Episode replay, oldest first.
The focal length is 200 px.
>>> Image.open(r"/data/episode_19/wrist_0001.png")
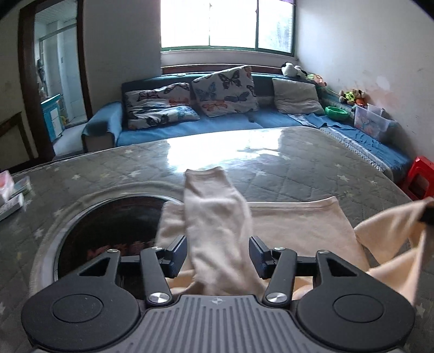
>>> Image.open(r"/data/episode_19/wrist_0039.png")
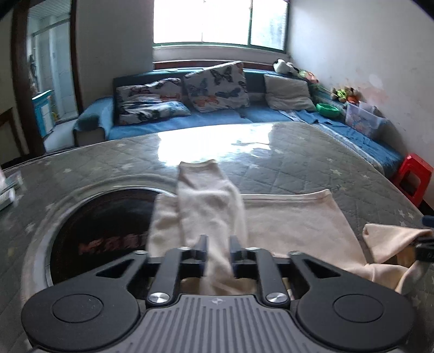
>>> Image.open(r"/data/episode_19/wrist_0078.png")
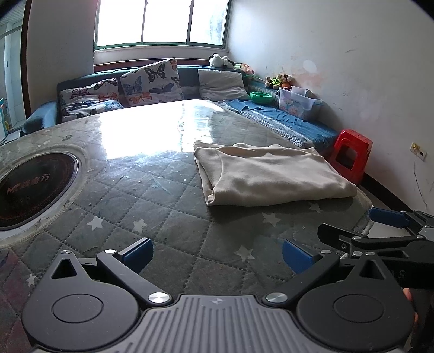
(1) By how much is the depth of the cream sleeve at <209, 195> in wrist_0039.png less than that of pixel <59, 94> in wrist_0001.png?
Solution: 1.90 m
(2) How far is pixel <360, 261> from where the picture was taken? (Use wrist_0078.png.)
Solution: 0.07 m
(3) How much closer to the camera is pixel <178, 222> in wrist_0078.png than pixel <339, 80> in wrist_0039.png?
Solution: 1.56 m
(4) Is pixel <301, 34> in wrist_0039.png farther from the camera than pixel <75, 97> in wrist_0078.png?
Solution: yep
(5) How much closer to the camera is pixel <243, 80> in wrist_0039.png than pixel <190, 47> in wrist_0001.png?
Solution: 0.36 m
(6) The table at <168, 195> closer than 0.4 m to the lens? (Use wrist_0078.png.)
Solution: yep
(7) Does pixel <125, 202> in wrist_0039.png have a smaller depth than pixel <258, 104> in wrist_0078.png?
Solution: yep
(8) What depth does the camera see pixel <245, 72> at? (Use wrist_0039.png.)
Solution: 1.79 m
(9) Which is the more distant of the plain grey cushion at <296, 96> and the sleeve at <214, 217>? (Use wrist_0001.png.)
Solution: the plain grey cushion
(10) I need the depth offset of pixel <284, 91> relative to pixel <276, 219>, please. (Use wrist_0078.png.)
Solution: 1.55 m
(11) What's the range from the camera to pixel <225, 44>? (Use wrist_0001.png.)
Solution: 2.19 m
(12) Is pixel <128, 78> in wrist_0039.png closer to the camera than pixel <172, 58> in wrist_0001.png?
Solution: yep
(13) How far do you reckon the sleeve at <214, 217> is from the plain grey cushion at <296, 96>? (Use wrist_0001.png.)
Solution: 2.08 m
